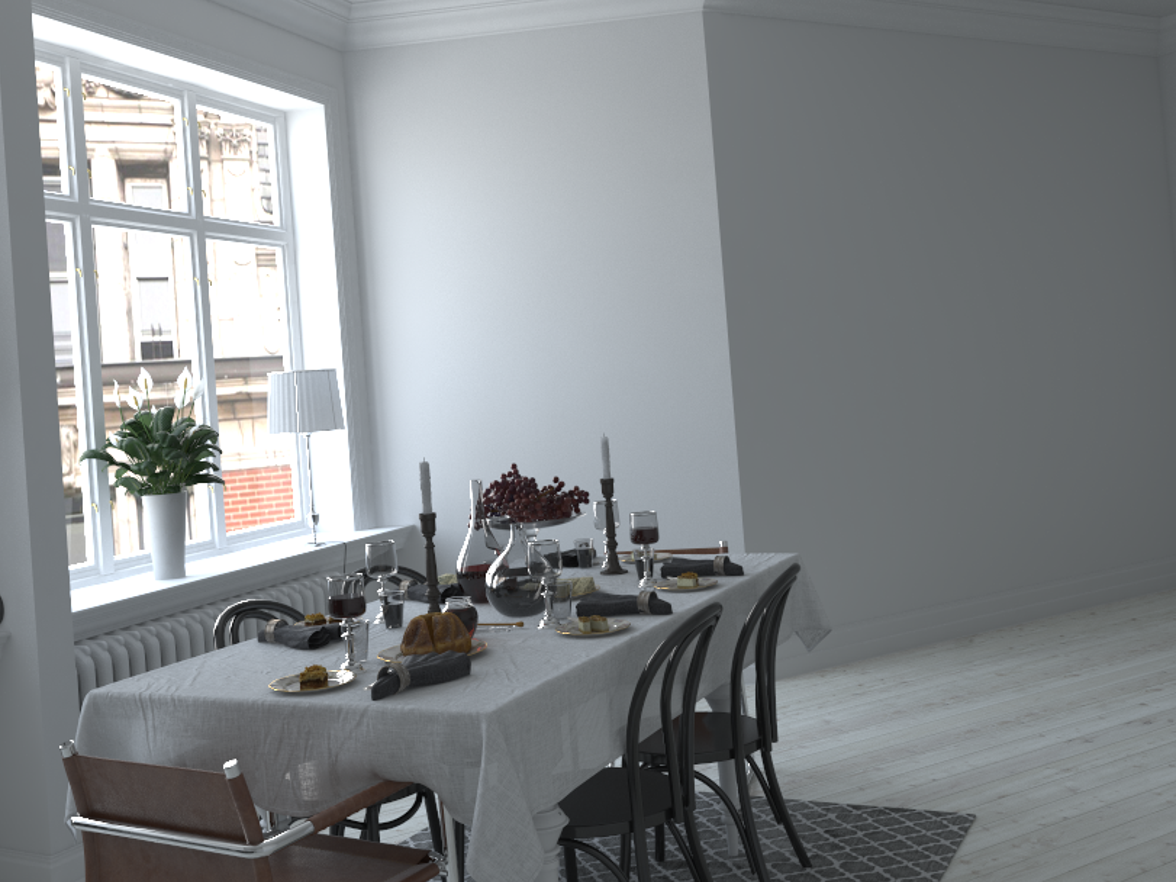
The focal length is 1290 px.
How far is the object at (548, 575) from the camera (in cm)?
323.1
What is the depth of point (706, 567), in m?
3.873
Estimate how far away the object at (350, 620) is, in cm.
286.1
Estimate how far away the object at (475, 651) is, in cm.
295.9
